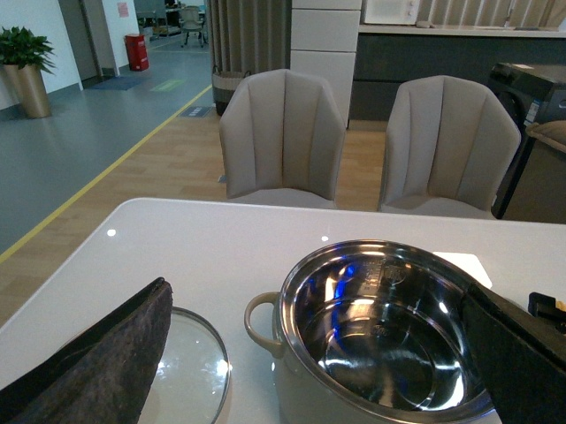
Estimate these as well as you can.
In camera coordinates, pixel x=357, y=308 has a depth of 0.46 m.
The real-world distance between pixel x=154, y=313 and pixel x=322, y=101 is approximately 1.33 m.
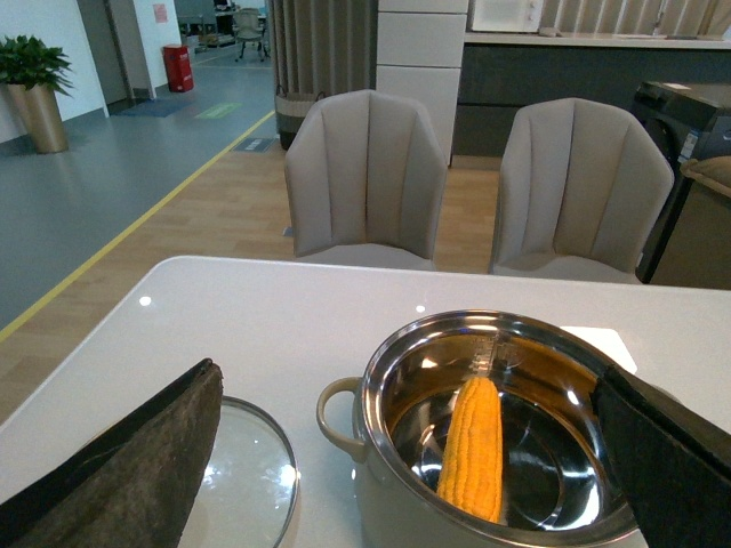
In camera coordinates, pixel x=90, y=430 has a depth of 0.52 m.
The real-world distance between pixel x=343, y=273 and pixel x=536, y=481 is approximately 0.48 m.
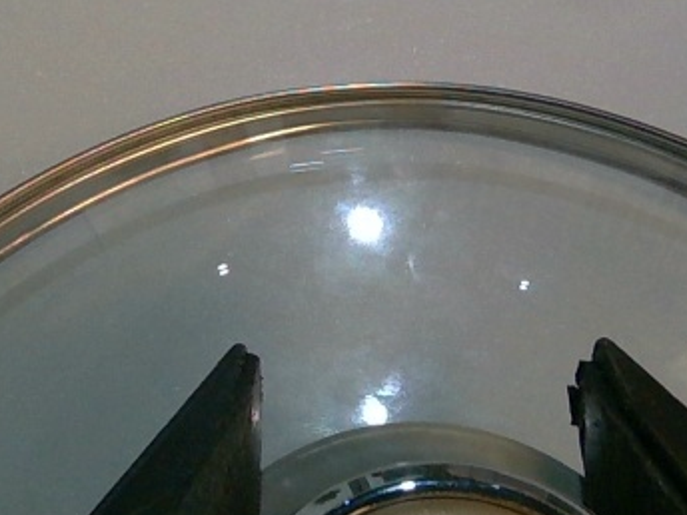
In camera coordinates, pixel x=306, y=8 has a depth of 0.21 m.
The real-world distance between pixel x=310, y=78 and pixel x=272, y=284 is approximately 0.06 m.
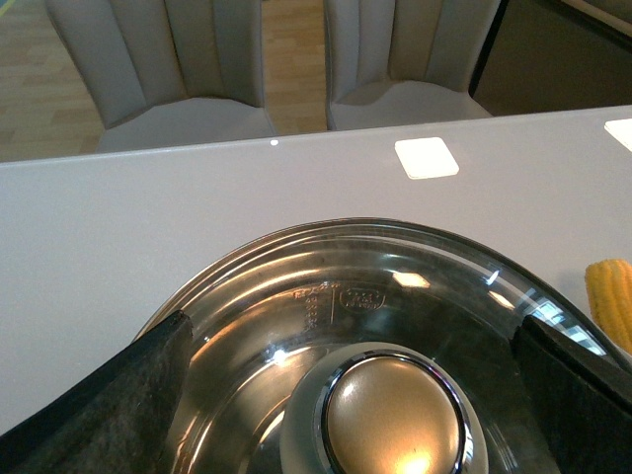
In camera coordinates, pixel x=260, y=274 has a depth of 0.22 m.
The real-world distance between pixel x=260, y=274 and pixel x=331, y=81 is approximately 0.99 m.
